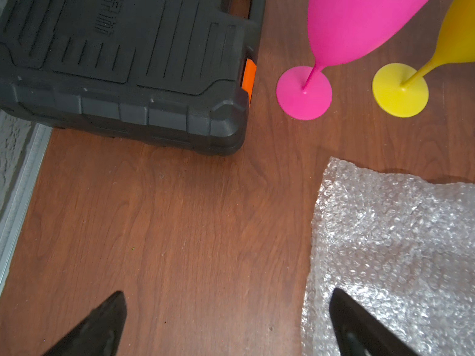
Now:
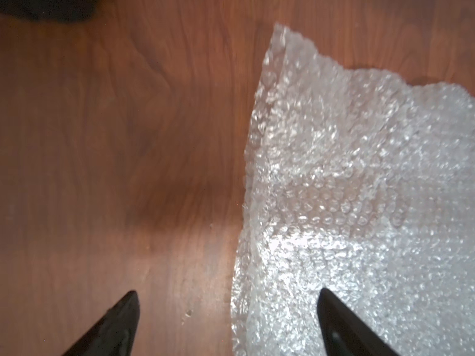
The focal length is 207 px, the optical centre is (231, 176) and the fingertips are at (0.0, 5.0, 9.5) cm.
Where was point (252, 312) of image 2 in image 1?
[316, 336]
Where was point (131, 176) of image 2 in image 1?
[243, 231]
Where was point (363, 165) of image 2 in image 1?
[400, 238]
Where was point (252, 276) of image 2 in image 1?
[316, 309]
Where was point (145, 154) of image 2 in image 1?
[251, 218]
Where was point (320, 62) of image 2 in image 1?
[359, 172]
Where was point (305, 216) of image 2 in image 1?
[355, 270]
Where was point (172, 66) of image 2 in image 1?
[269, 172]
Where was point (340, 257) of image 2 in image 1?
[385, 306]
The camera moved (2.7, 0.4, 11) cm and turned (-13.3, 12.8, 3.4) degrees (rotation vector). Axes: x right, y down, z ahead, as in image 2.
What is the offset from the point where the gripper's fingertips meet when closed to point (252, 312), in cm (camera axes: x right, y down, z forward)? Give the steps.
Same point in image 1: (316, 336)
Lens distortion: small, but non-square pixels can throw off triangulation
Depth ≈ 15.9 cm
Right of the camera ≈ 1.7 cm
Down from the camera ≈ 9.8 cm
From the fingertips = (right, down, depth) - fingertips = (1.7, 9.8, 15.9) - (0.0, 5.0, 9.5) = (1.7, 4.8, 6.4) cm
Between the fingers? no
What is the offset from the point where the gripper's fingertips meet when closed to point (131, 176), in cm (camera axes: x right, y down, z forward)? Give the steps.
Same point in image 1: (243, 231)
Lens distortion: small
With the camera's turn undone = (243, 231) rotated by (13.3, -12.8, -3.4) degrees = (198, 182)
Parallax in x = 198 - 131 = 67 px
Pixels from centre = 198 - 231 = -33 px
Depth = (focal length × move right - pixels from centre × move ahead) / parallax = (207 × 2.7 - (-33) × 11) / 67 = (558.9 - (-363)) / 67 = 921.9 / 67 = 13.8 cm
Right of the camera = (x - centre x) × depth / focal length = (131 - 231) × 13.8 / 207 = -6.7 cm
Down from the camera = (y - centre y) × depth / focal length = (176 - 176) × 13.8 / 207 = 0.0 cm
From the fingertips = (right, down, depth) - fingertips = (-6.7, 0.0, 13.8) - (0.0, 5.0, 9.5) = (-6.7, -5.0, 4.3) cm
Between the fingers? no
